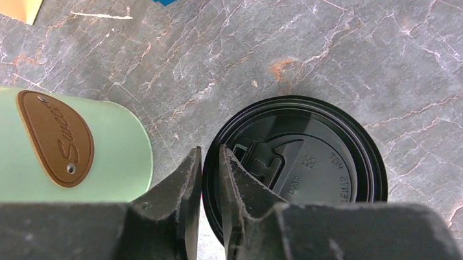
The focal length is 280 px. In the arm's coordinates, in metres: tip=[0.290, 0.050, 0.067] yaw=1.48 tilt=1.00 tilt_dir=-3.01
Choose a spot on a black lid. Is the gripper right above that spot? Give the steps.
Black lid: at (299, 143)
Where the gripper would land: (237, 151)
Error right in the picture: about 0.045 m
Error up in the picture: about 0.005 m
Picture right, in the arm's axes = (cos(yaw), sin(yaw)) = (cos(1.48), sin(1.48)) = (0.091, 0.996)
Picture up, in the arm's axes = (-sin(yaw), cos(yaw)) = (-0.996, 0.091)
Move = error right * picture right + error up * picture up = 0.045 * (0.091, 0.996) + 0.005 * (-0.996, 0.091) = (-0.001, 0.045) m
New position = tip + move = (0.290, 0.050) + (-0.001, 0.045) = (0.289, 0.095) m
Distance to move = sqrt((-0.001)^2 + 0.045^2) = 0.045 m
Lined up (within 0.02 m)? 0.045 >= 0.02, so no
